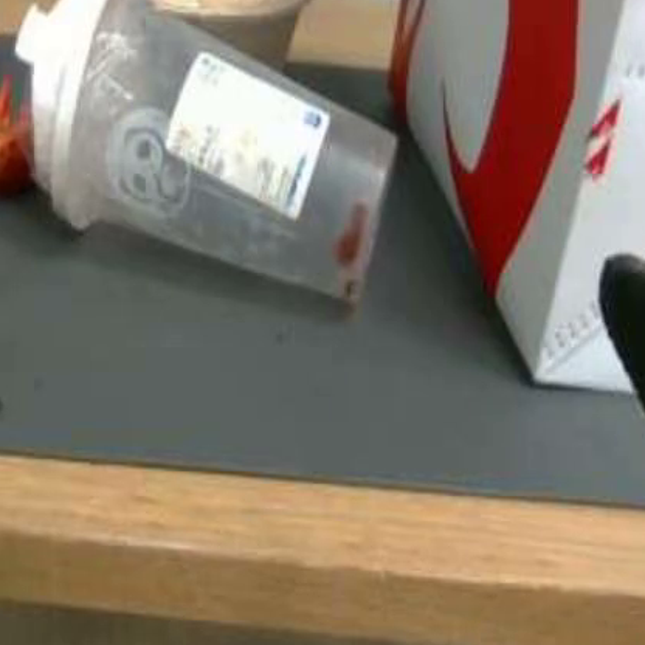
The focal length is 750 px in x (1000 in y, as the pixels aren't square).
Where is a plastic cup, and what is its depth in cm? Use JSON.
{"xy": [171, 137], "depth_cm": 31.2}
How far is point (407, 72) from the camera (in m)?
0.46
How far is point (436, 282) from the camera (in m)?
0.35
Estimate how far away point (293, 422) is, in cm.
26.6
